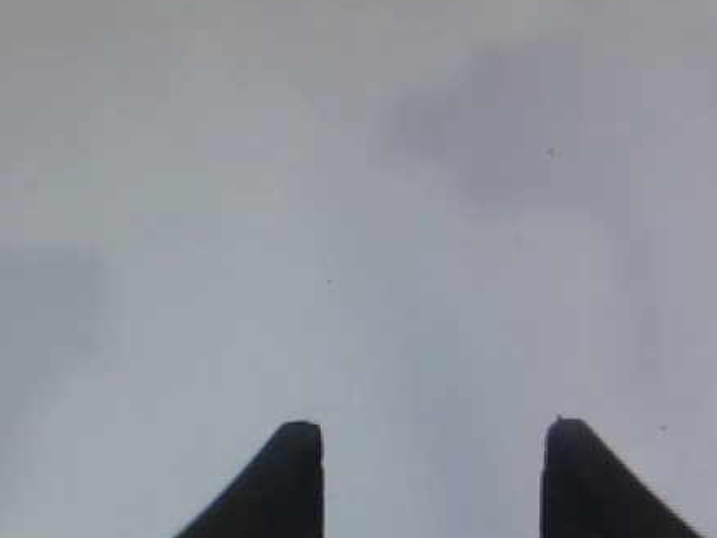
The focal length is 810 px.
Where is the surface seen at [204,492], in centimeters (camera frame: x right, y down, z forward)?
(-5.9, 8.7, 32.1)

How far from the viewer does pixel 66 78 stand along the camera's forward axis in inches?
13.21

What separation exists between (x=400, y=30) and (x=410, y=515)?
0.201 metres

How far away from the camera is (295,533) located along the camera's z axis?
3.89 inches

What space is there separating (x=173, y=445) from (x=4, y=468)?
0.202 feet

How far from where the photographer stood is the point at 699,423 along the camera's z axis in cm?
33.3

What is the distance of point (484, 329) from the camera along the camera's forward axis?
333mm

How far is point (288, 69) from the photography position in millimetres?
340

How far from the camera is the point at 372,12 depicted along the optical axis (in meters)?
0.345

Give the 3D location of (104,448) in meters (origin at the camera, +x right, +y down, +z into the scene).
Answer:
(-0.097, 0.069, 0.321)

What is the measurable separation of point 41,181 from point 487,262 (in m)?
0.181

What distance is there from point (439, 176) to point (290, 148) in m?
0.063

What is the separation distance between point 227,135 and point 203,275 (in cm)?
5.8

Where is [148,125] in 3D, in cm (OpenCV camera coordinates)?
(-8.4, -5.8, 33.5)

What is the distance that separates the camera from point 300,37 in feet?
1.122

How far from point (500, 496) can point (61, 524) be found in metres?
0.169

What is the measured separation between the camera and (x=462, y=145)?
34.0 cm

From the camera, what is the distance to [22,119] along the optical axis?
33.3 centimetres
